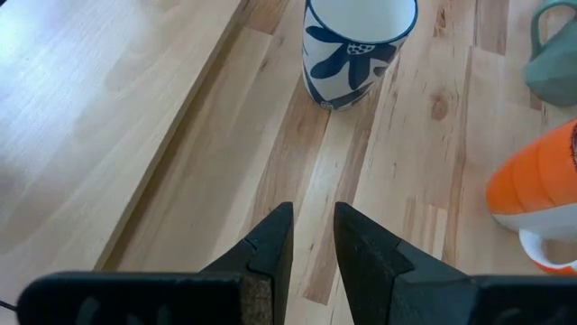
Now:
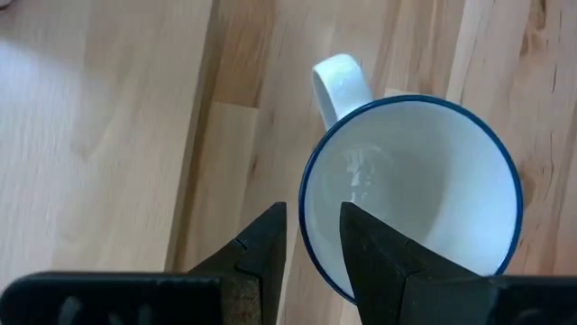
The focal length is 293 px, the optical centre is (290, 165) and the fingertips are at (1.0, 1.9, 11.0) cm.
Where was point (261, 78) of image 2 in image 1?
[279, 20]
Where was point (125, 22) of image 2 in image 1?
out of view
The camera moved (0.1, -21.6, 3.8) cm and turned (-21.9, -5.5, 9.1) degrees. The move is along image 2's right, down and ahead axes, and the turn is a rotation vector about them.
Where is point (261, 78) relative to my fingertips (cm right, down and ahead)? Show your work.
Match in image 1: (279, 20)
Lens distortion: small
Without the rotation = (279, 20) rotated by (21.9, 5.5, -9.1) degrees = (267, -159)
Disparity in y = -159 − 78 = -237 px
Pixels from centre = -159 − 165 = -324 px
Depth = (focal length × move down − pixels from centre × move ahead) / disparity = (293 × (-21.6) − (-324) × 3.8) / (-237) = (-6328.8 − (-1231.2)) / (-237) = -5097.6 / (-237) = 21.5 cm
Right of the camera = (x − centre x) × depth / focal length = (261 − 290) × 21.5 / 293 = -2.1 cm
Down from the camera = (y − centre y) × depth / focal length = (78 − 165) × 21.5 / 293 = -6.4 cm
From the fingertips = (right, down, depth) − fingertips = (-2.1, -6.4, 21.5) − (1.0, 1.9, 11.0) = (-3.1, -8.3, 10.5) cm
Between the fingers? no
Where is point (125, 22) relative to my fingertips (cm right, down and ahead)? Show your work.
Match in image 1: out of view, so can't triangulate
Depth ≈ 17.2 cm
Right of the camera ≈ -9.8 cm
Down from the camera ≈ -8.5 cm
From the fingertips = (right, down, depth) − fingertips = (-9.8, -8.5, 17.2) − (1.0, 1.9, 11.0) = (-10.8, -10.4, 6.2) cm
Between the fingers? no
